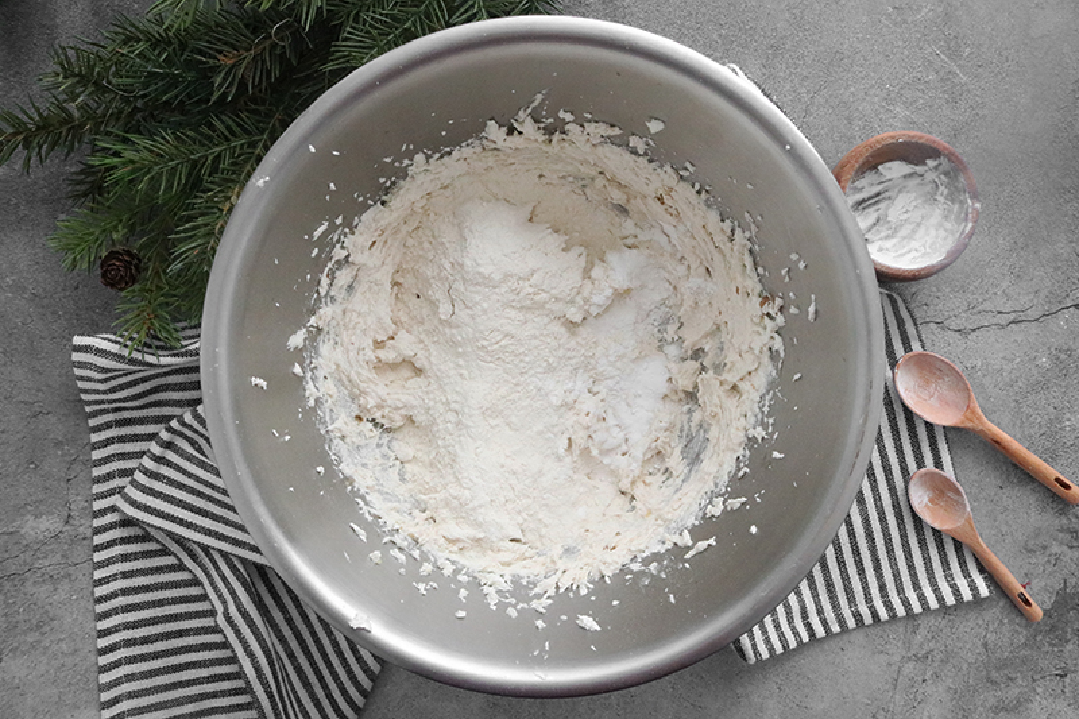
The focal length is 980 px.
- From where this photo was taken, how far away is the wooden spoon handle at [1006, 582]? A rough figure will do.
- The camera is 16 inches from the wooden spoon handle at [1006, 582].
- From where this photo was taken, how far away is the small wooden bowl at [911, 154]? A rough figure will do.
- The camera is 16 inches from the small wooden bowl at [911, 154].
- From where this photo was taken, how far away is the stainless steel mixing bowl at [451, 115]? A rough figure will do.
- The camera is 14 inches from the stainless steel mixing bowl at [451, 115].
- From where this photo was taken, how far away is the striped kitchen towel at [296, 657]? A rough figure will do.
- The camera is 16 inches from the striped kitchen towel at [296, 657].
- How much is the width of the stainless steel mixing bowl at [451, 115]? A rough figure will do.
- Best guess: 9 inches.
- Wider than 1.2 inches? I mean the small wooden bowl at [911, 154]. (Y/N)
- Y
